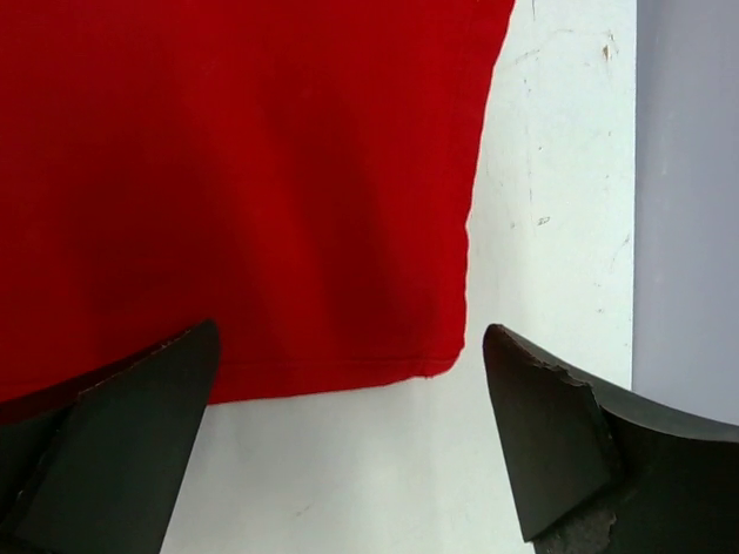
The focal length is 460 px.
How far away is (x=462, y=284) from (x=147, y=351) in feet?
0.413

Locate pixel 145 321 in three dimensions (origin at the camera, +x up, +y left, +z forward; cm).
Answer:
(-1.3, 6.9, 14.0)

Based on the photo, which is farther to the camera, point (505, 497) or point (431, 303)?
point (505, 497)

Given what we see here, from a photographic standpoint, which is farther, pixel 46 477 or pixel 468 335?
pixel 468 335

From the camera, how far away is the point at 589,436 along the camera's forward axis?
0.259ft

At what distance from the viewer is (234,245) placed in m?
0.147

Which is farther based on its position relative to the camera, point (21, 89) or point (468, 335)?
point (468, 335)

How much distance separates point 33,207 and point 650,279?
0.276m

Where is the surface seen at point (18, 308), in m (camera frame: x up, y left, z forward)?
(-0.008, 0.095, 0.123)

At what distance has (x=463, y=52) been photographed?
0.168 metres

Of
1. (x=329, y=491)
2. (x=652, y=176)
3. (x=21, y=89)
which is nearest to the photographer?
(x=21, y=89)

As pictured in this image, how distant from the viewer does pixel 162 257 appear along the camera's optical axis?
13.7 centimetres

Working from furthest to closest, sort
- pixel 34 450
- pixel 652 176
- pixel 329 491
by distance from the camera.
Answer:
pixel 652 176, pixel 329 491, pixel 34 450

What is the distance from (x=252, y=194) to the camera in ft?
0.477

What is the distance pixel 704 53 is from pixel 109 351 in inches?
10.11

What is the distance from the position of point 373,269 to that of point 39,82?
11.2cm

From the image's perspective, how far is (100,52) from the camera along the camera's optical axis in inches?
4.66

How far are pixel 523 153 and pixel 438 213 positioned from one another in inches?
1.91

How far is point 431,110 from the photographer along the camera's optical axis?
6.61 inches

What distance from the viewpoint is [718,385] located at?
0.239 m

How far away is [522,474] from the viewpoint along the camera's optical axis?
113mm

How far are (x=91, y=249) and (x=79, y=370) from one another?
36mm

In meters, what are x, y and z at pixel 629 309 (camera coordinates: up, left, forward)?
(-0.018, -0.145, 0.256)
